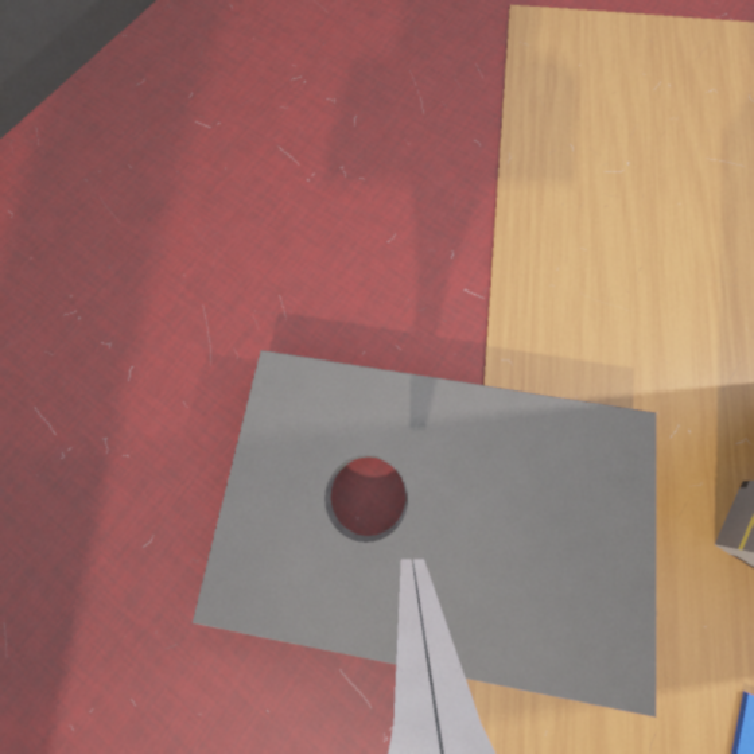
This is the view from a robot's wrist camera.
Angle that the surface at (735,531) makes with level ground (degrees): 90
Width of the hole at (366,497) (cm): 3.5
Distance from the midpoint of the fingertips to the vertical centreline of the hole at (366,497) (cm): 2.6
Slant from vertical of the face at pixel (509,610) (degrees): 90
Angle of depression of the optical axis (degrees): 76
